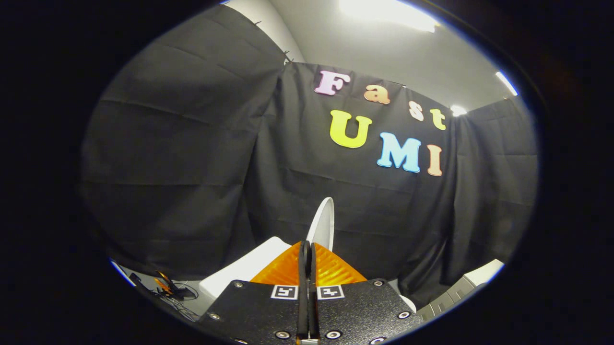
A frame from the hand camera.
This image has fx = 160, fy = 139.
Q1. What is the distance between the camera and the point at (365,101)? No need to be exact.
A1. 110 centimetres

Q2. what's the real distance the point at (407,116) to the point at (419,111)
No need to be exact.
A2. 21 centimetres

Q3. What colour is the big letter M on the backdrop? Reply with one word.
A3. Blue

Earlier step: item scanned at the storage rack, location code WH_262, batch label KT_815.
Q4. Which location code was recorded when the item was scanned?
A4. WH_262

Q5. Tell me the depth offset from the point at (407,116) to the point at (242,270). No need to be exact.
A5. -82 centimetres

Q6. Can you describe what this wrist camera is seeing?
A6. A round fisheye view shows a gripper at the bottom, in front of black cloth hung up as a backdrop. Colourful letters are fixed to the cloth, and bright ceiling lights show above it. A few white objects are partly visible behind and beside the gripper.

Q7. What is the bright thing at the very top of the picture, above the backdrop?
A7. A ceiling light

